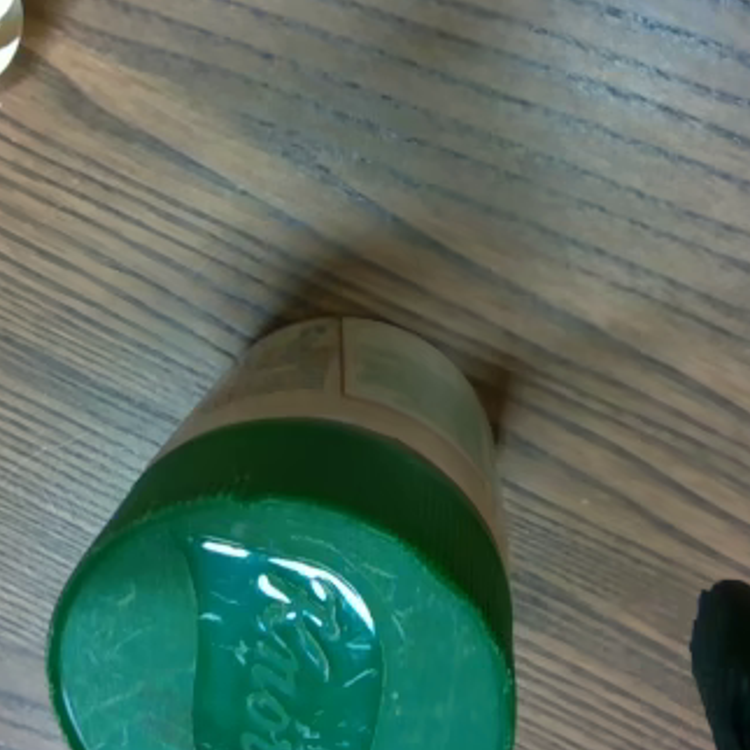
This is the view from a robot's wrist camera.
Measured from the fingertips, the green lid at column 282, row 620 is 0.7 cm away.
